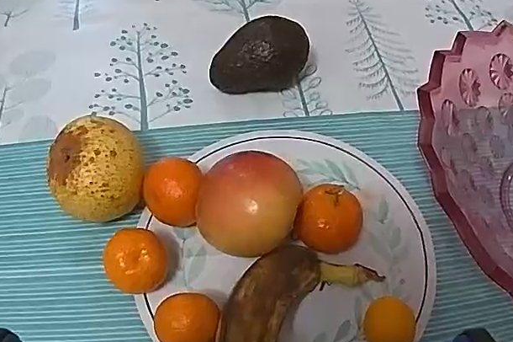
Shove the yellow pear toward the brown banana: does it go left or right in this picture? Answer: Right
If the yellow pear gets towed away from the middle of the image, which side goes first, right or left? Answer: Left
